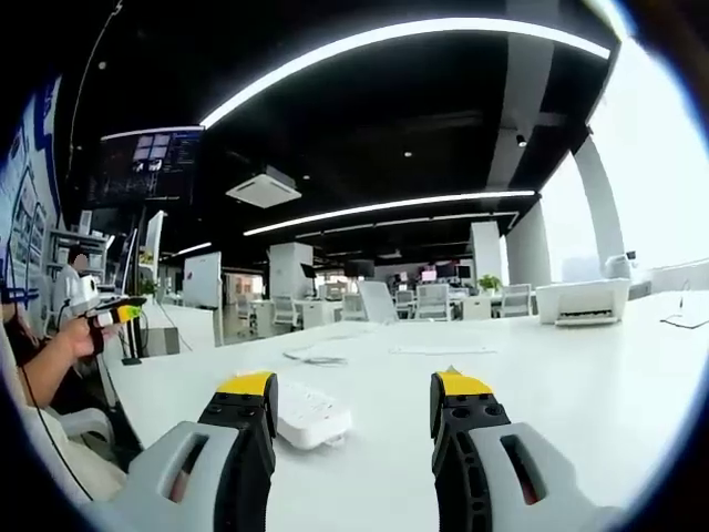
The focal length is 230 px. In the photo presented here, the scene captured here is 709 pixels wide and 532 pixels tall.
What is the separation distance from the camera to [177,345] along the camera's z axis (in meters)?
1.503

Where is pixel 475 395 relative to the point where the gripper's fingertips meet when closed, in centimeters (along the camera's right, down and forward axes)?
(3.8, -0.5, -5.2)

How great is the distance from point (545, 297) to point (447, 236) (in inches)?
210.27

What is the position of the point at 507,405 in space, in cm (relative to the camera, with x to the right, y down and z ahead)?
(20.6, 18.1, 22.5)

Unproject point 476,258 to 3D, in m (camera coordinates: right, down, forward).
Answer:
(2.945, -0.274, 5.077)

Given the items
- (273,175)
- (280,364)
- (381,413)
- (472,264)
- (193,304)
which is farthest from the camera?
(472,264)

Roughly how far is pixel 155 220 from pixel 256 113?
7.170ft

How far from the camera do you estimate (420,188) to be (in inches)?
155.73

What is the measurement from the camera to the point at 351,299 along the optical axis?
153.65 inches

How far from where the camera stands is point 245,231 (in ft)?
17.224

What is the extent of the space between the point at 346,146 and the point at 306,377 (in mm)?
2977

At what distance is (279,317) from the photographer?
4104mm

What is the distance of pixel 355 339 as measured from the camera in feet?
2.651

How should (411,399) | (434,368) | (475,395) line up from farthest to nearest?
(434,368), (411,399), (475,395)

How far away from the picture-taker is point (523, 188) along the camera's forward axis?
3.237 metres

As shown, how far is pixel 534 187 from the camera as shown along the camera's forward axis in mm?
3223

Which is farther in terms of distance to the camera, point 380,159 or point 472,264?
point 472,264

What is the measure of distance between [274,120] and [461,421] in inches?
112.20

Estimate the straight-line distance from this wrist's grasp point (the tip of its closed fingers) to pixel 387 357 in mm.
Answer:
476

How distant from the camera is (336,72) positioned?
5.181 feet

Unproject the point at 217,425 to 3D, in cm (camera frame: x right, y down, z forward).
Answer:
(-5.0, 5.7, 6.1)

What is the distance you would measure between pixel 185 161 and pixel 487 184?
4.320m

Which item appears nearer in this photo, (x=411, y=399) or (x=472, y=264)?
(x=411, y=399)

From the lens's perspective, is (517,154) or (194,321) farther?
(517,154)

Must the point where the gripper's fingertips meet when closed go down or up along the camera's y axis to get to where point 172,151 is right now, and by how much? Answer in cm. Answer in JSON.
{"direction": "up", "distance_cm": 53.1}

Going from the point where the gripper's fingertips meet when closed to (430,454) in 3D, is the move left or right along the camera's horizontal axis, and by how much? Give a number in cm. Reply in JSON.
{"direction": "right", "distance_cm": 6.2}

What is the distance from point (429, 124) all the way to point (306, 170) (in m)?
1.889
